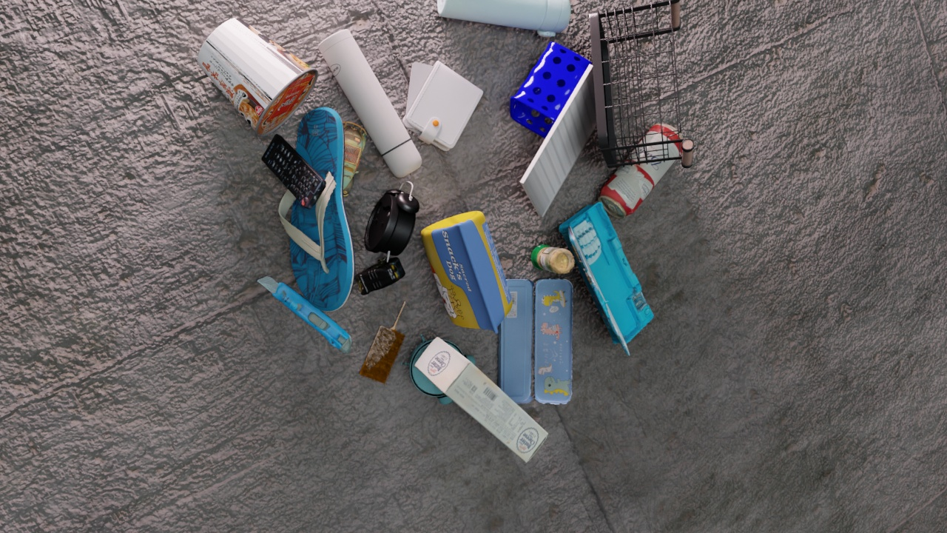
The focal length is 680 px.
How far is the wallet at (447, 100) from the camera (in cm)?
104.5
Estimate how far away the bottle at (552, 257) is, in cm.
107.4
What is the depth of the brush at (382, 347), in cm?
105.4
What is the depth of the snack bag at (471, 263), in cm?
98.4
